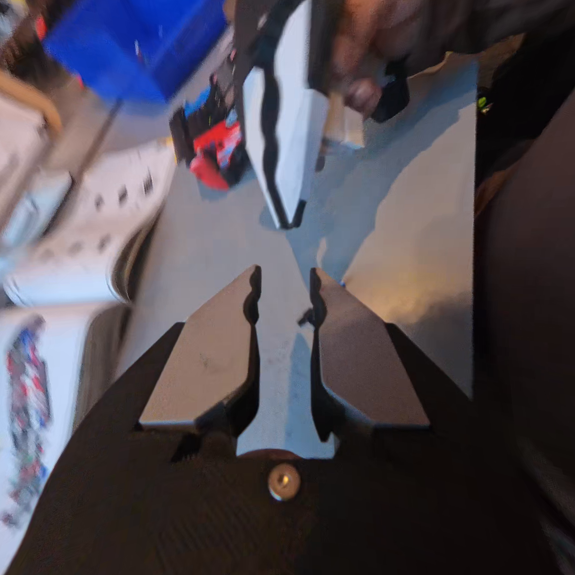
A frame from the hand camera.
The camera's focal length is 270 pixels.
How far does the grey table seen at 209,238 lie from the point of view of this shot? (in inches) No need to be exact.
That's 11 in.
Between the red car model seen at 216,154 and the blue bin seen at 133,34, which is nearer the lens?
The red car model is nearer.
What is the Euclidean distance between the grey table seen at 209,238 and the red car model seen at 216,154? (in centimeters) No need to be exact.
Somewhere around 9 cm.
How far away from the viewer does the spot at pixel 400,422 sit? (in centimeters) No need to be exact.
Maybe 6 cm.
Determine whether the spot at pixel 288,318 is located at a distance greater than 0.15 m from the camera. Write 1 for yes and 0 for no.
1
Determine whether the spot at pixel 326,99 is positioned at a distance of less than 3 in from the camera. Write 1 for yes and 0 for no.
0
